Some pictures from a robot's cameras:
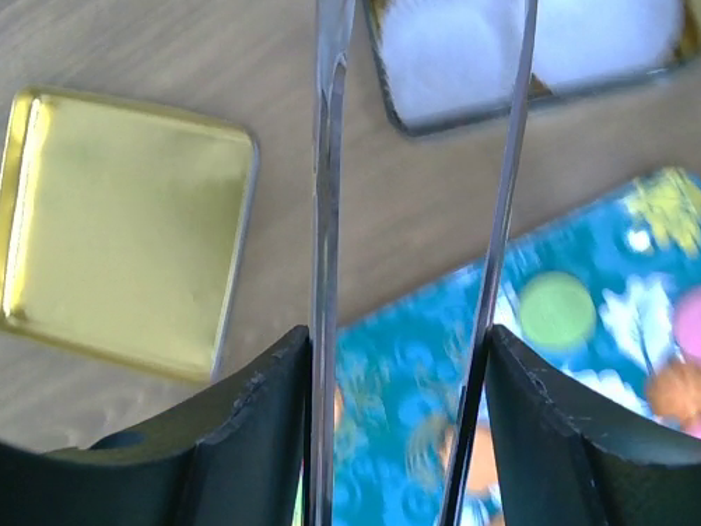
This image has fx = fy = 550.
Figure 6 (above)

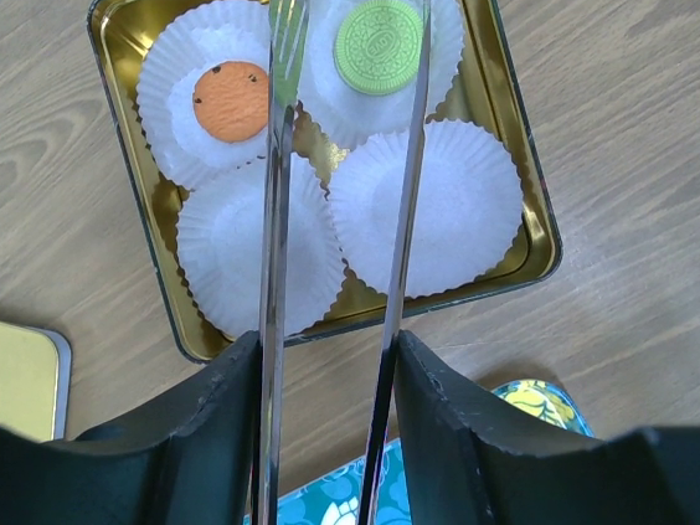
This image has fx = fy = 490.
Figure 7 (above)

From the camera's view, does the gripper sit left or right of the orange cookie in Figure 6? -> left
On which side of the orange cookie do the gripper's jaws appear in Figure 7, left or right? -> right
